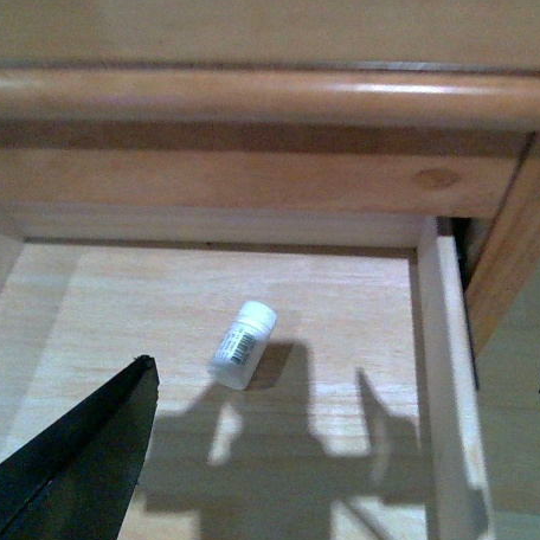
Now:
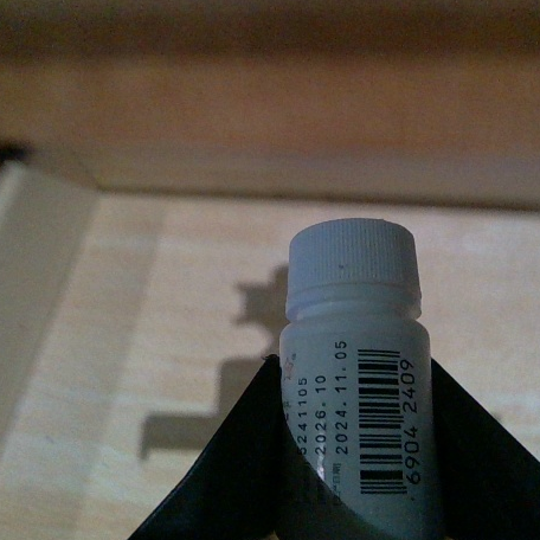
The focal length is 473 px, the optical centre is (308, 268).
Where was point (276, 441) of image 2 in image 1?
on the gripper
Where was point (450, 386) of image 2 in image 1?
on the gripper
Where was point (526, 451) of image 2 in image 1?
on the gripper
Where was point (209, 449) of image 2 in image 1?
on the gripper
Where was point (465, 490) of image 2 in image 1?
on the gripper
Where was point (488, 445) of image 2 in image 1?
on the gripper
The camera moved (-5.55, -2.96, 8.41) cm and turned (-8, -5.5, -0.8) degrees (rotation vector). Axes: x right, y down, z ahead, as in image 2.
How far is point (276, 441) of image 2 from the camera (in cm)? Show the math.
Match in image 1: it moves with the camera, so can't triangulate
Estimated depth ≈ 7.7 cm
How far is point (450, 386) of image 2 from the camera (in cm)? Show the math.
Match in image 1: it moves with the camera, so can't triangulate
Estimated depth ≈ 8.4 cm
